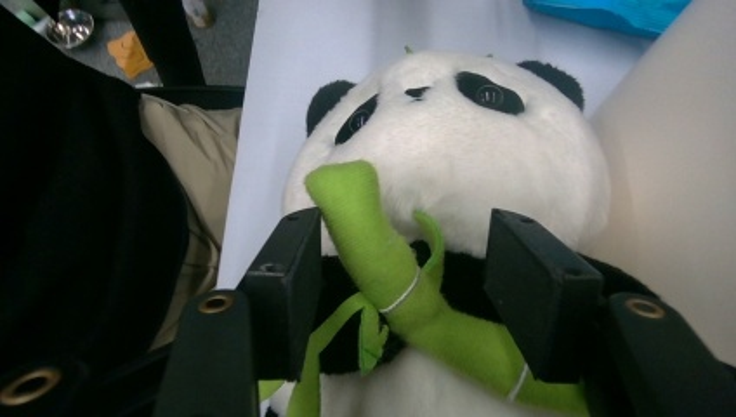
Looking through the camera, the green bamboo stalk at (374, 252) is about 8.1 centimetres away.
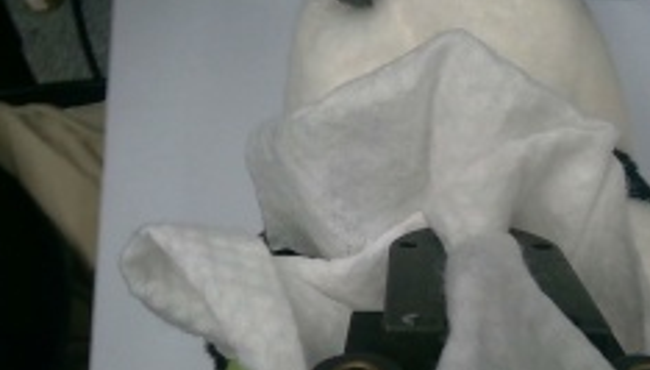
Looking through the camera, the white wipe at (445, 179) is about 12.2 centimetres away.
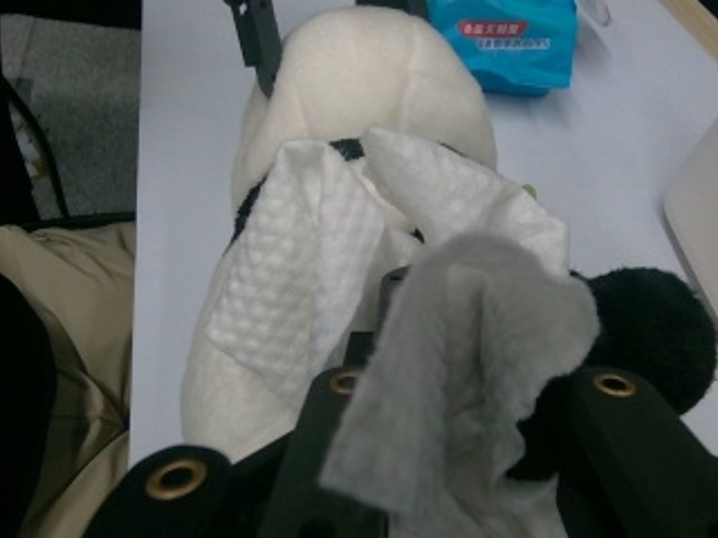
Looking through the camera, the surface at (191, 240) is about 28.9 centimetres away.
